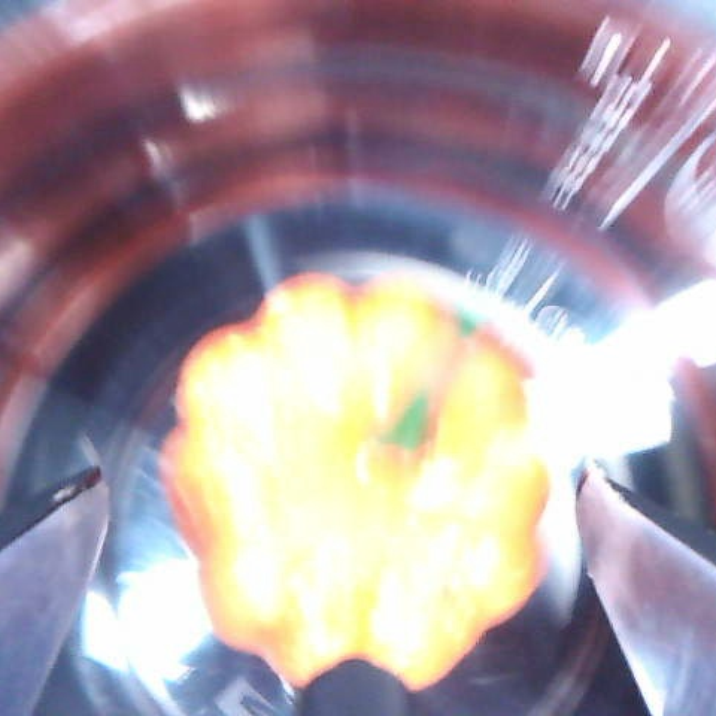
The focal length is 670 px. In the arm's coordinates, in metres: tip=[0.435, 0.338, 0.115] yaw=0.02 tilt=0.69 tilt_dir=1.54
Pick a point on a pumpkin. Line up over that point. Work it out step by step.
Pumpkin: at (355, 500)
Spot straight below the gripper: (343, 485)
Error right in the image ≈ 0.002 m
Error up in the image ≈ -0.004 m
Image right, in the arm's axes = (cos(yaw), sin(yaw)) = (cos(0.02), sin(0.02)) = (1.000, 0.020)
Image up, in the arm's axes = (-sin(yaw), cos(yaw)) = (-0.020, 1.000)
Move = error right × image right + error up × image up = 0.002 × (1.000, 0.020) + (-0.004) × (-0.020, 1.000) = (0.002, -0.004) m
New position = tip + move = (0.435, 0.338) + (0.002, -0.004) = (0.437, 0.334) m
Length of the move = √(0.002² + (-0.004)²) = 0.004 m
Lined up already (within 0.02 m)? 0.004 < 0.02, so yes
